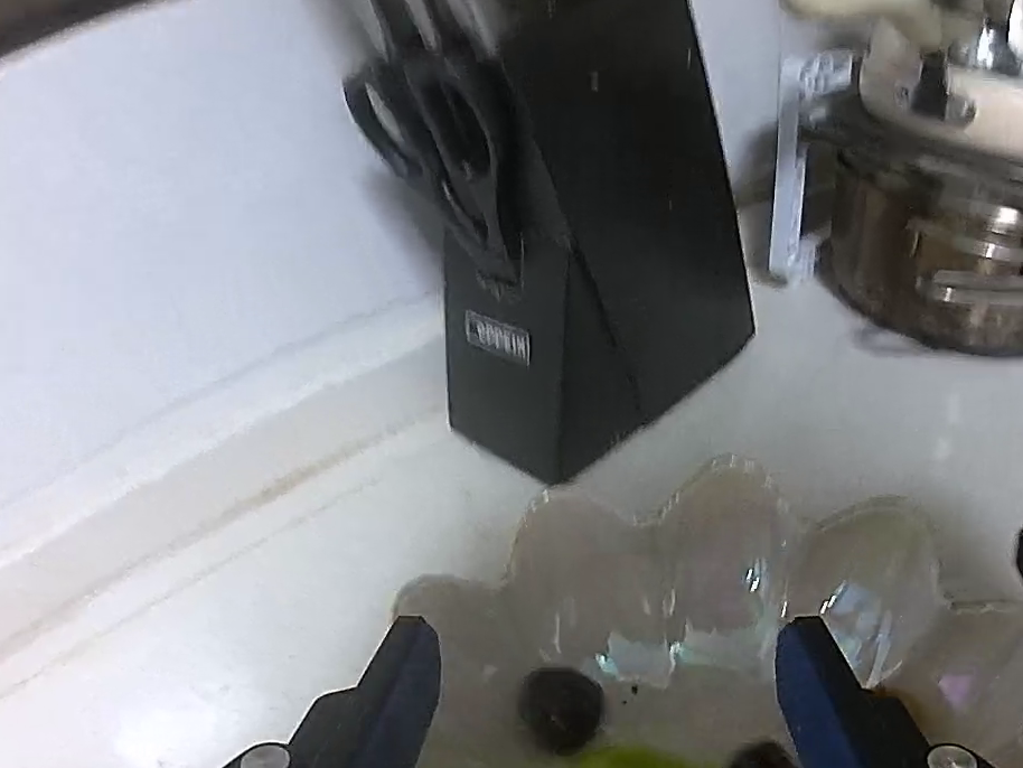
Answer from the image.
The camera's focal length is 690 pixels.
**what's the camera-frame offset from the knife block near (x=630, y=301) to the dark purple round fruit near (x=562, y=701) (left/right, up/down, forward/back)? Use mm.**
24 left, 143 down, 99 back

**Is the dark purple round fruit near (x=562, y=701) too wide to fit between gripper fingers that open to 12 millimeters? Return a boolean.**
true

